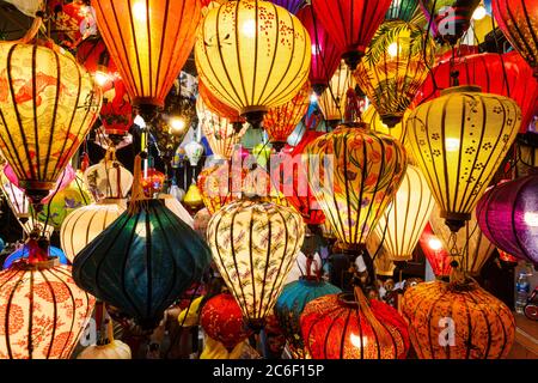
Prompt: Which of the hanging lantern at (462, 146) or the red lantern at (319, 50) is the shorter distance from the camera?
Response: The hanging lantern.

Prompt: Determine whether the teal lantern at (142, 262) is located at a distance greater than 79 centimetres from the camera.
Response: Yes.

Prompt: Camera-to-point (326, 1) range? Say it as you would aloud.
Response: One hundred sixty-four centimetres.

Prompt: If I drew a straight line from the hanging lantern at (462, 146) to the red lantern at (319, 50), how long would it be? Say it as you would aloud.
Response: Sixty-seven centimetres.

Prompt: How far does the camera sit from point (135, 211)? Say it as you would aloud.
Response: One hundred fifty-seven centimetres.

Prompt: Please report the distance between the lens and point (472, 193). Say it as you would aloud.
Response: One hundred sixty-two centimetres.

